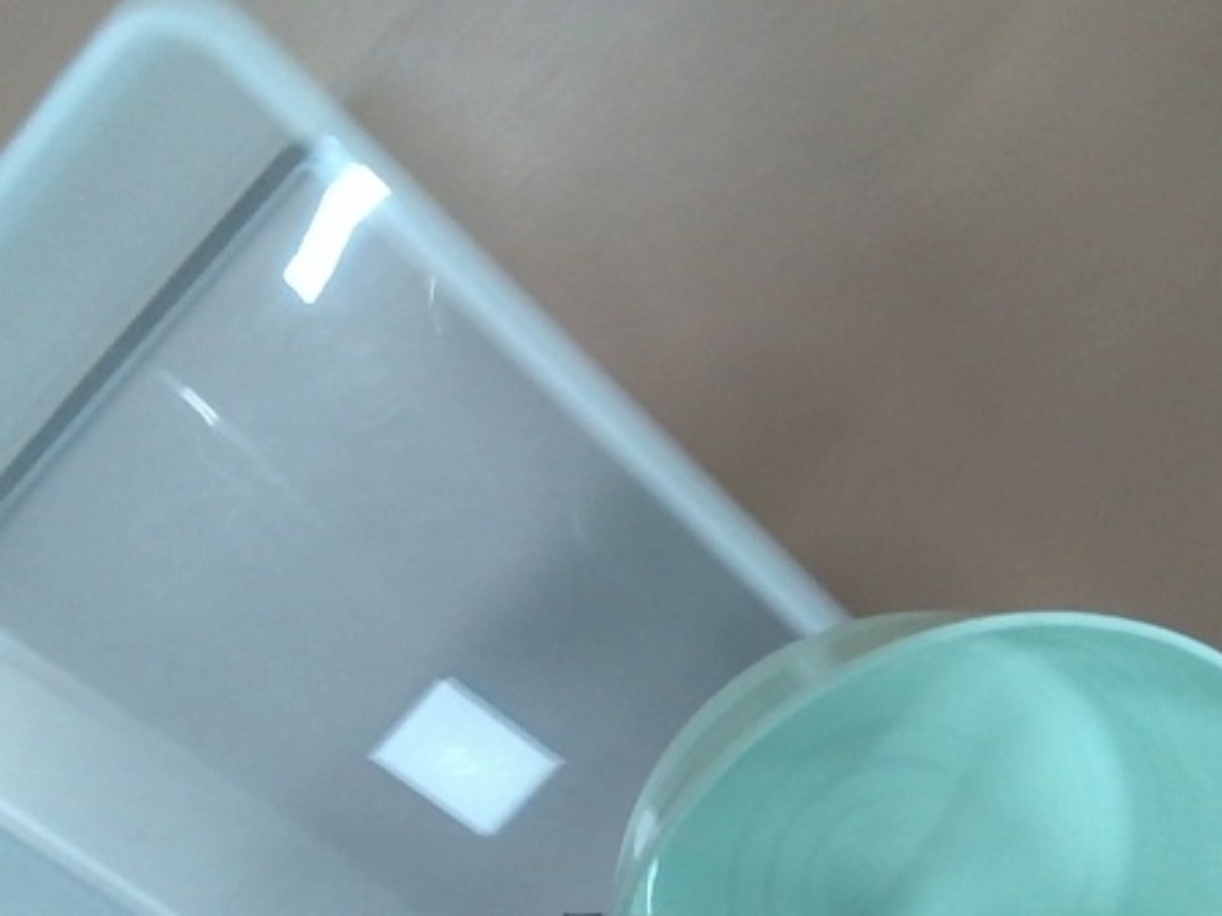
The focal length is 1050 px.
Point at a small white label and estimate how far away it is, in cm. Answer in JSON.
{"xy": [453, 746], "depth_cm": 32.4}
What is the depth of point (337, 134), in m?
0.264
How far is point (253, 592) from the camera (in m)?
0.301
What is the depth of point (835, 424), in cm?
30.5
